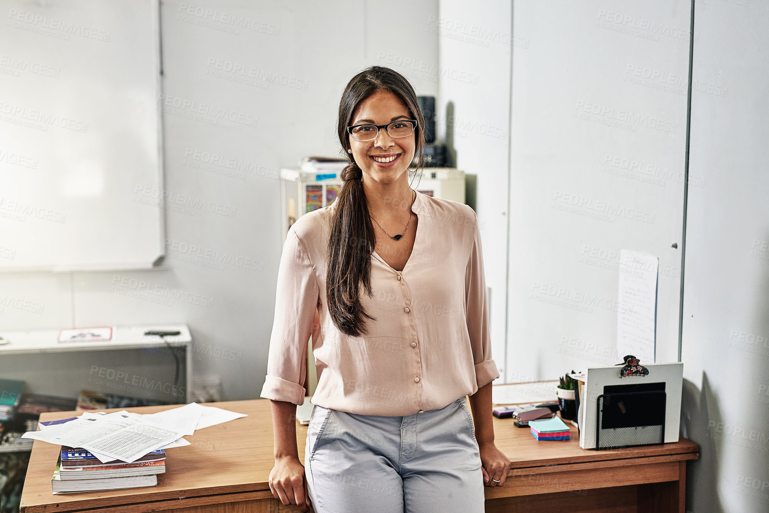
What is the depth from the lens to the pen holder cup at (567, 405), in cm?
186.9
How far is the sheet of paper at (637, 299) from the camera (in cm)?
188.1
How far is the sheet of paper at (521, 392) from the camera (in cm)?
211.1
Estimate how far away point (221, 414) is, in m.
1.891
